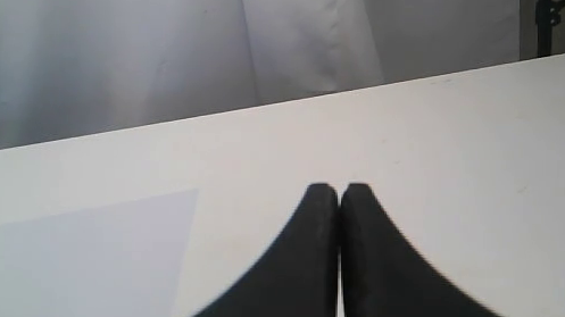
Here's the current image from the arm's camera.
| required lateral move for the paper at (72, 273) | Left |
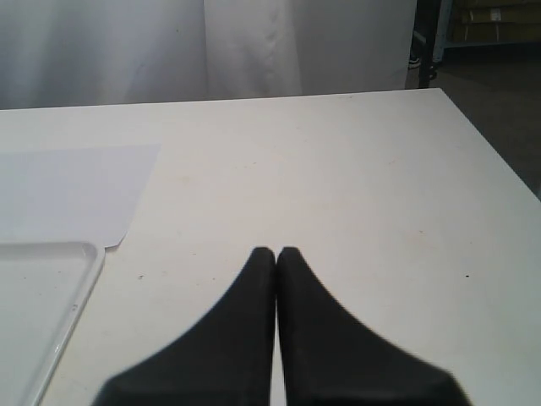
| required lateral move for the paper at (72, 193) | Left |
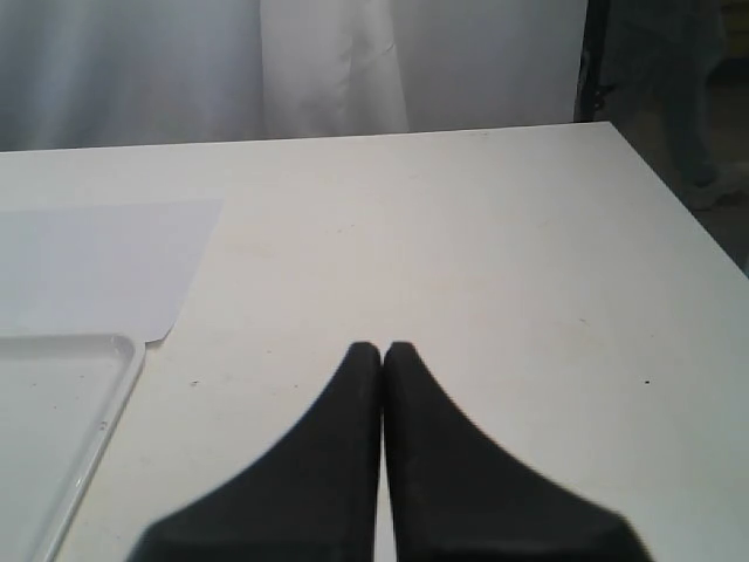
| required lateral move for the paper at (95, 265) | Left |
